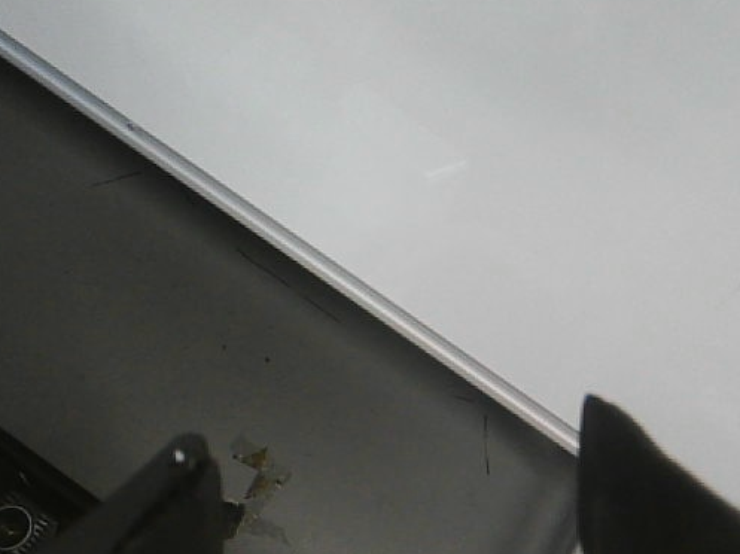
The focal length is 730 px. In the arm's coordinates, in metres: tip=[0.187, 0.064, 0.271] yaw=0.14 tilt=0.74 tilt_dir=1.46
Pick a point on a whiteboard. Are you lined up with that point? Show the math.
Whiteboard: at (578, 161)
Going straight down, the gripper lands at: (253, 548)
Offset right in the picture ~ 0.136 m
Offset up in the picture ~ 0.177 m
Picture right, in the arm's axes = (cos(yaw), sin(yaw)) = (cos(0.14), sin(0.14)) = (0.990, 0.140)
Picture up, in the arm's axes = (-sin(yaw), cos(yaw)) = (-0.140, 0.990)
Move = offset right * picture right + offset up * picture up = 0.136 * (0.990, 0.140) + 0.177 * (-0.140, 0.990) = (0.110, 0.194) m
Goal = tip + move = (0.187, 0.064) + (0.110, 0.194) = (0.297, 0.258) m
Distance to move = sqrt(0.110**2 + 0.194**2) = 0.223 m
Lined up (within 0.02 m)? 0.223 >= 0.02, so no
